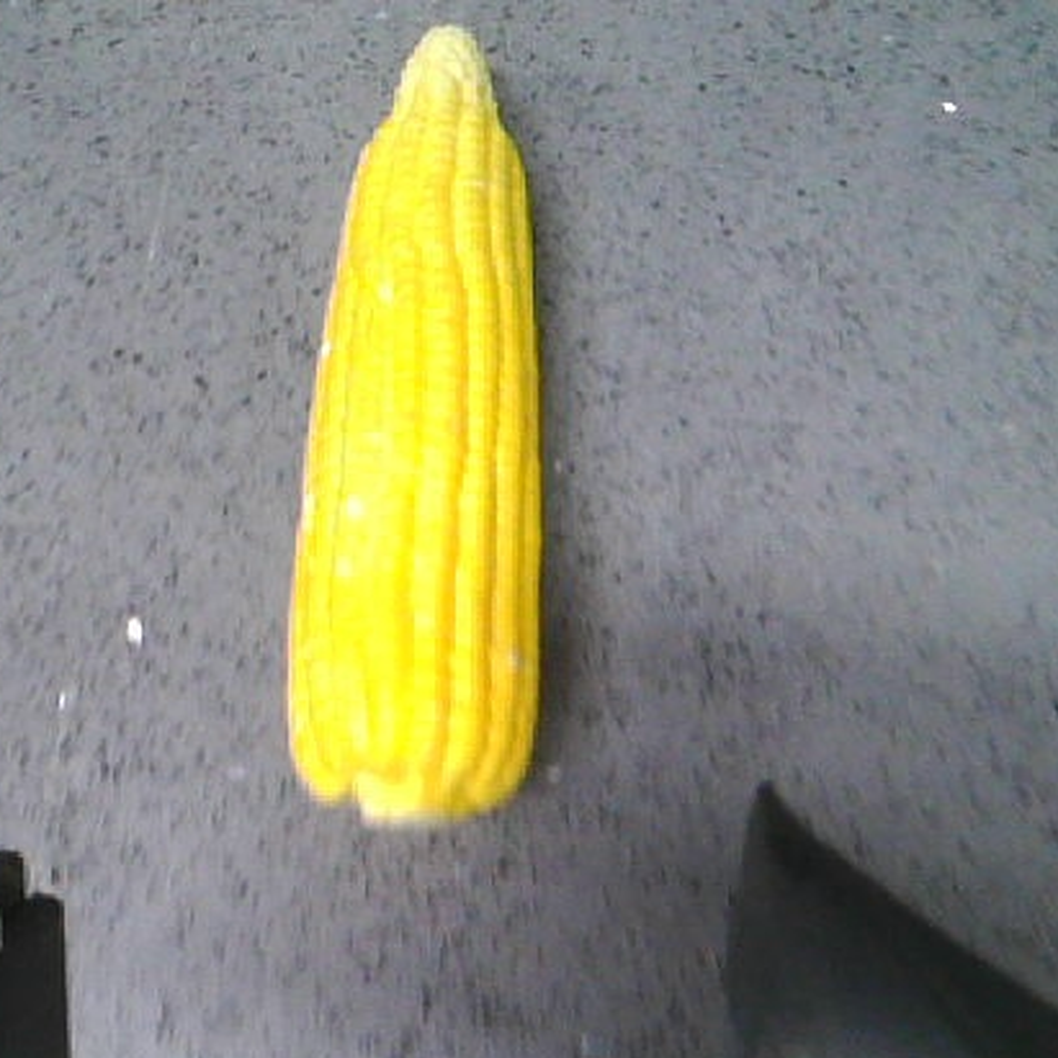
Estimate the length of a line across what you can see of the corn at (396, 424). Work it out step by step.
Real size ≈ 4.8 cm
Opposite edges: (313, 423), (540, 426)
Size in pixels = √((540 − 313)² + (426 − 423)²) = 227 px
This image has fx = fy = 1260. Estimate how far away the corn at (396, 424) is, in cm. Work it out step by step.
Depth = focal length × real size ÷ size in pixels = 1260 × 4.8 ÷ 227 = 26.6 cm
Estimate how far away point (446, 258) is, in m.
0.27
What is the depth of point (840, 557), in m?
0.29
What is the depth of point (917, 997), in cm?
8.3
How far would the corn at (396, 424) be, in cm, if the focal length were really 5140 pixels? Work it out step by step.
Depth = focal length × real size ÷ size in pixels = 5140 × 4.8 ÷ 227 = 108.7 cm
